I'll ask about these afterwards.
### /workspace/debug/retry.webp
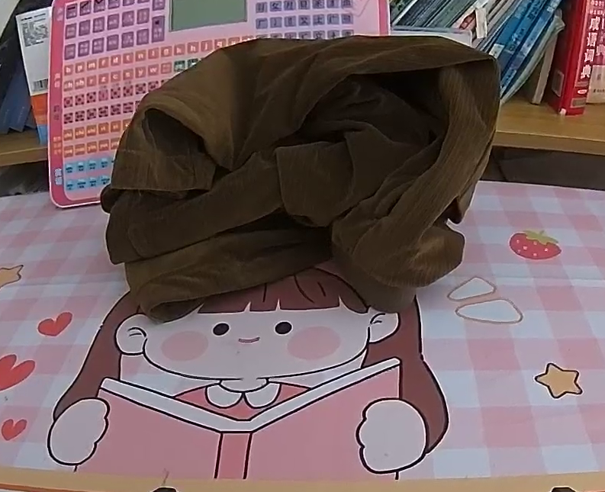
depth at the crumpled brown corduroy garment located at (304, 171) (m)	0.334
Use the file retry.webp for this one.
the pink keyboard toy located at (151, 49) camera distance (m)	0.486
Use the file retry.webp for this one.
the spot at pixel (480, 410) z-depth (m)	0.260
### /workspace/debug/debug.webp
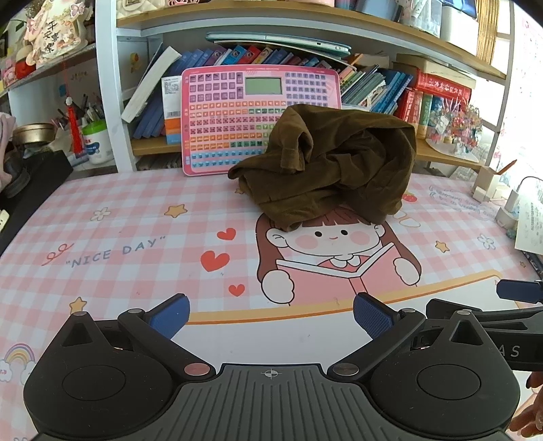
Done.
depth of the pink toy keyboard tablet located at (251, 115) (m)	0.434
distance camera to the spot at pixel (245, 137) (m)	0.442
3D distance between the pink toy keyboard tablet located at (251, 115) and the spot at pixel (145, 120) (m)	0.257
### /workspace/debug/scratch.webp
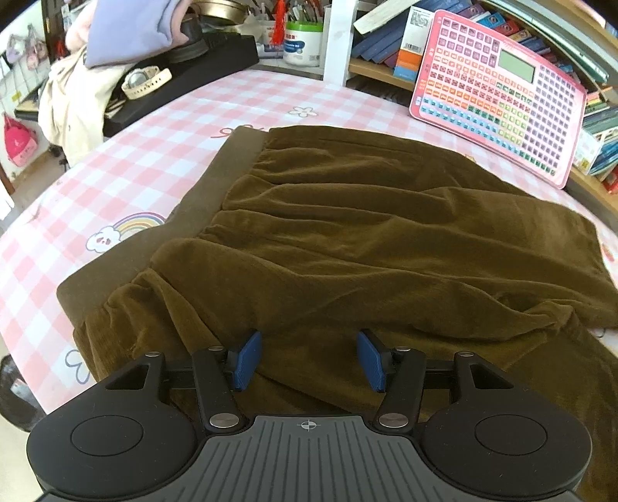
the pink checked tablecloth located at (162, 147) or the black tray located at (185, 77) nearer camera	pink checked tablecloth
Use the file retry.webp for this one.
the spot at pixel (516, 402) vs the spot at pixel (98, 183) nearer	spot at pixel (516, 402)
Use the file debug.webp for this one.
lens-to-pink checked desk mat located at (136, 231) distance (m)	0.324
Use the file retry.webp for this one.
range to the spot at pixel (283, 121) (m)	0.357
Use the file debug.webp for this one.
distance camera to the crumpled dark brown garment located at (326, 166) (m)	0.334
